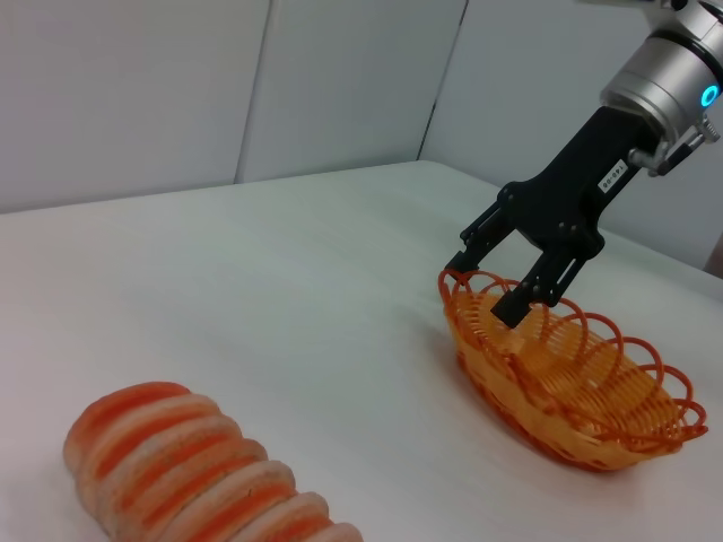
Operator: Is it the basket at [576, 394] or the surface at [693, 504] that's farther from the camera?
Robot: basket at [576, 394]
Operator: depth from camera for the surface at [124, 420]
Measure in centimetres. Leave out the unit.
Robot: 23.9
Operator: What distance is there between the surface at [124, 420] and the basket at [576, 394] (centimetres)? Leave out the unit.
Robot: 28.3
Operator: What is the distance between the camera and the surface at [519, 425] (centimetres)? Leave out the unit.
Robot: 36.8
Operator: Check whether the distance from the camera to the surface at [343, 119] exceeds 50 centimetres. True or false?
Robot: true
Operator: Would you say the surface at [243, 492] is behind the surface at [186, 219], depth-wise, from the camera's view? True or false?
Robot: false
